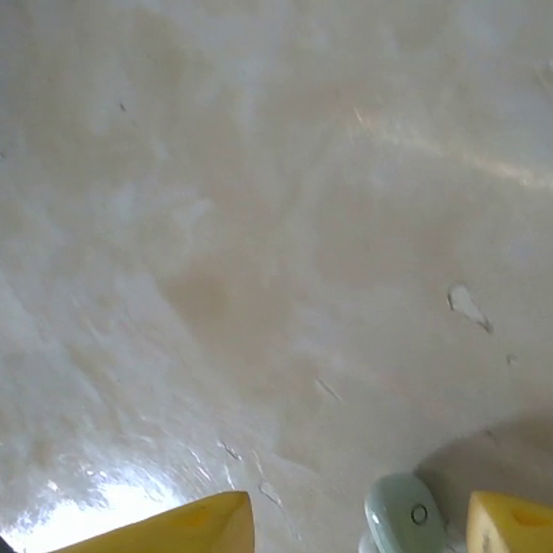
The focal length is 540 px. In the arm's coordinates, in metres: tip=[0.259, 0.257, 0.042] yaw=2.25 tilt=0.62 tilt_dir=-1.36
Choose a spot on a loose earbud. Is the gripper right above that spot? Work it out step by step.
Loose earbud: pixel (402, 520)
Where the gripper would land: (437, 450)
Gap right in the image ≈ -0.003 m
Gap up in the image ≈ -0.013 m
Image right, in the arm's axes = (cos(yaw), sin(yaw)) = (cos(2.25), sin(2.25)) = (-0.628, 0.778)
Image up, in the arm's axes = (-sin(yaw), cos(yaw)) = (-0.778, -0.628)
Move = gap right × image right + gap up × image up = -0.003 × (-0.628, 0.778) + (-0.013) × (-0.778, -0.628) = (0.012, 0.006) m
Target = tip + move = (0.259, 0.257) + (0.012, 0.006) = (0.271, 0.263) m
Length of the move = √(0.012² + 0.006²) = 0.013 m
Lined up (within 0.02 m)? 0.013 < 0.02, so yes
